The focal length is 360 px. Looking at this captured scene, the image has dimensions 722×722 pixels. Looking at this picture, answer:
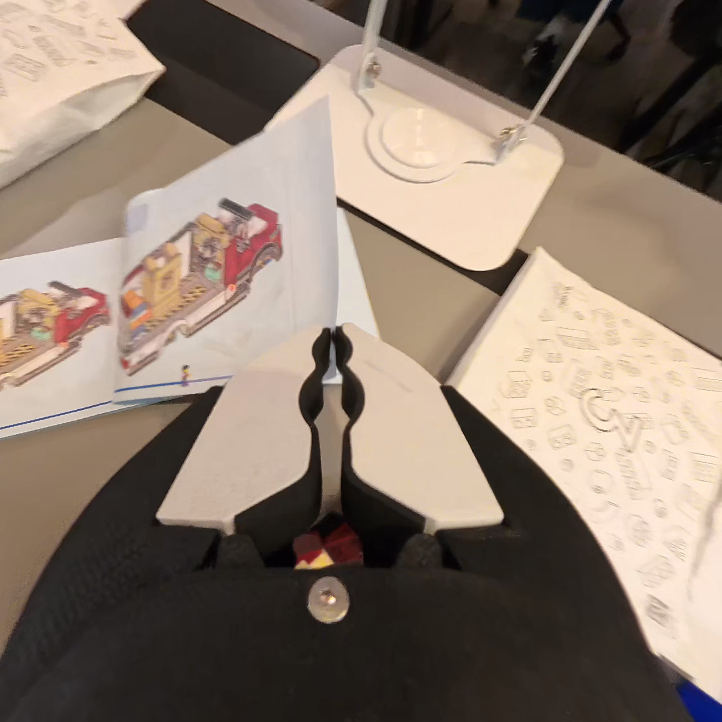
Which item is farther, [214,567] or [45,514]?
[45,514]

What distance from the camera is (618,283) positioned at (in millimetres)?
295

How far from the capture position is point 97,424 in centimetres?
21.5

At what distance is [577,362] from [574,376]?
0.01 m

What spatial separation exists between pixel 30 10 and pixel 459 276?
388mm

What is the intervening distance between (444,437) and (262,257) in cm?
11.8

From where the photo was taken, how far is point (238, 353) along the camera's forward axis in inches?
6.43

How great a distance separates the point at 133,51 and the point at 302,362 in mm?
351

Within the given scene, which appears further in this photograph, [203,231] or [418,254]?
[418,254]

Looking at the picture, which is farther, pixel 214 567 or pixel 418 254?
pixel 418 254

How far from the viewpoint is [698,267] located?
1.012 ft

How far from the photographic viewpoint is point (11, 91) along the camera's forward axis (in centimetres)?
22.9

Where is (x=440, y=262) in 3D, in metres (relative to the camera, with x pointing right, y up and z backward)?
(0.060, 0.077, -0.281)

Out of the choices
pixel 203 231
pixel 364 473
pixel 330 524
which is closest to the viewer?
pixel 364 473

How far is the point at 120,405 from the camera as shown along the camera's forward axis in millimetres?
215

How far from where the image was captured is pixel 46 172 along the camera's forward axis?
260mm

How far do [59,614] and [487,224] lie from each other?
0.32 m

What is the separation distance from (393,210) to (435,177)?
4.7 cm

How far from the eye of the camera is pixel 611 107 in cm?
156.3

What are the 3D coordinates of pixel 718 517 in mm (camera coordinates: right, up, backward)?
(204, -89, -225)

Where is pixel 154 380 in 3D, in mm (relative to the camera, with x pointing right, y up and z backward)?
(-111, -10, -185)

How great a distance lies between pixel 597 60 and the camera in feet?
5.39

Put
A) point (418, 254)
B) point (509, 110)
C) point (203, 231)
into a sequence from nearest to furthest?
point (203, 231) → point (418, 254) → point (509, 110)
